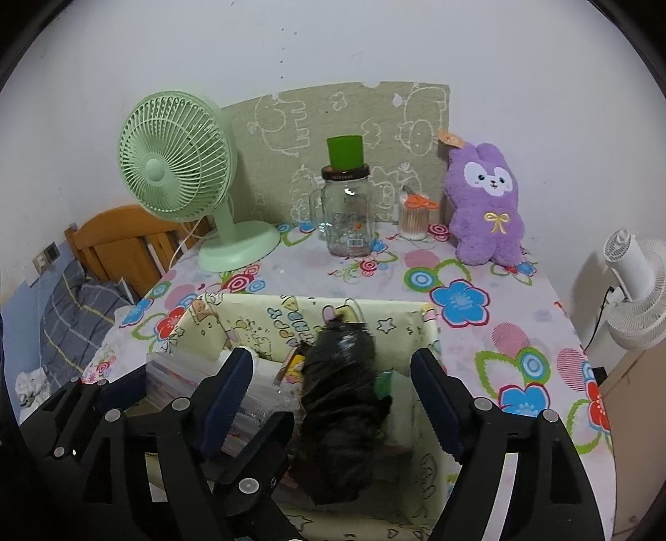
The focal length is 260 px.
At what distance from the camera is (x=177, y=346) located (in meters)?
0.17

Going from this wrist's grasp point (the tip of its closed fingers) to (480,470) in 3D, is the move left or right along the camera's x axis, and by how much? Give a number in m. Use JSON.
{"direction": "right", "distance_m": 0.036}

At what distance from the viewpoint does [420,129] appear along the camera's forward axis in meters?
0.38

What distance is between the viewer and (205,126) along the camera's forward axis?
0.824 feet

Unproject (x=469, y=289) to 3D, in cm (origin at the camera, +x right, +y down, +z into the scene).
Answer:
(19.2, 0.5, 32.0)

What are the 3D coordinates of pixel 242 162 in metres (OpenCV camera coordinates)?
(-0.190, -0.264, 0.485)

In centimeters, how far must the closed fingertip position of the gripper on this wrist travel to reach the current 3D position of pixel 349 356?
0.9

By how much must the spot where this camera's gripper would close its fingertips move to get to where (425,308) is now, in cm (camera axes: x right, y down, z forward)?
(6.5, -2.0, 4.1)

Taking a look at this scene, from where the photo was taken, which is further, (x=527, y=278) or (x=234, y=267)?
(x=234, y=267)

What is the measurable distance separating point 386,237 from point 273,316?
31.3cm

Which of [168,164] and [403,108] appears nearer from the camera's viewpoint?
[168,164]

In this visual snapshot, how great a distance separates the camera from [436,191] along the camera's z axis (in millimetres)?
448

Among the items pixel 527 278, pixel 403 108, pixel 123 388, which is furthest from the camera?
pixel 403 108

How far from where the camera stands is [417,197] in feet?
1.28

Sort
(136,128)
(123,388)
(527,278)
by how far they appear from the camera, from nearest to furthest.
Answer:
(123,388) < (136,128) < (527,278)

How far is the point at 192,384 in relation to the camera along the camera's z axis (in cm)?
11.3

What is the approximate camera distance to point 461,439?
0.199 feet

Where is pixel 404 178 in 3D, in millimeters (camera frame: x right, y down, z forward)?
(142, -205, 448)

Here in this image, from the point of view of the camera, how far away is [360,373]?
12.9 cm

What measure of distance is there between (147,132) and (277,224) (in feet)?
1.17

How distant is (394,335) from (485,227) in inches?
10.35

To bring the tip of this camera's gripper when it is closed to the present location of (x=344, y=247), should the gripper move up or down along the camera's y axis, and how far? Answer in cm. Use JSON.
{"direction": "up", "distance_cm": 9.6}

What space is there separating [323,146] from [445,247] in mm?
294

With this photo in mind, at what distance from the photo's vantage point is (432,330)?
154mm

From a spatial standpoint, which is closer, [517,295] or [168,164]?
[168,164]

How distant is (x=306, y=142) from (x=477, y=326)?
42.9cm
